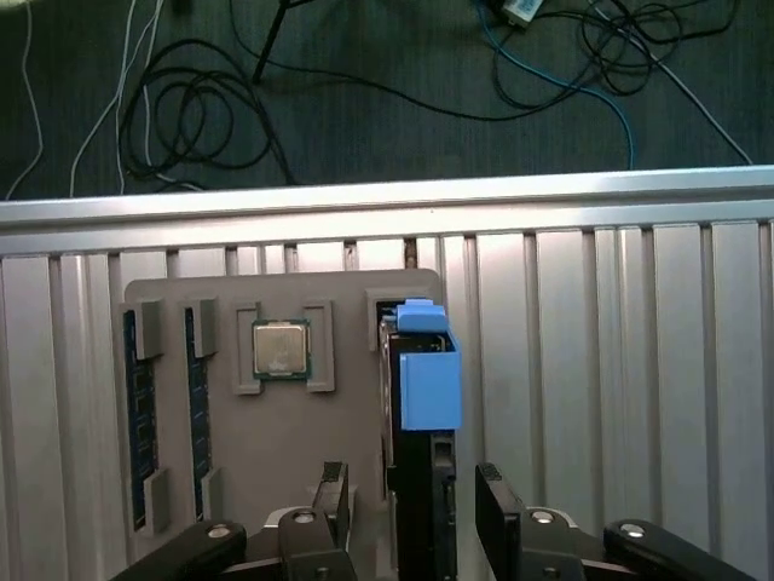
Input: How wide does the hand have to open to take the processor chip, in centimetres?
Output: Roughly 3.5 cm
Input: camera to the processor chip distance pls
In centimetres, please.
Output: Roughly 30.0 cm
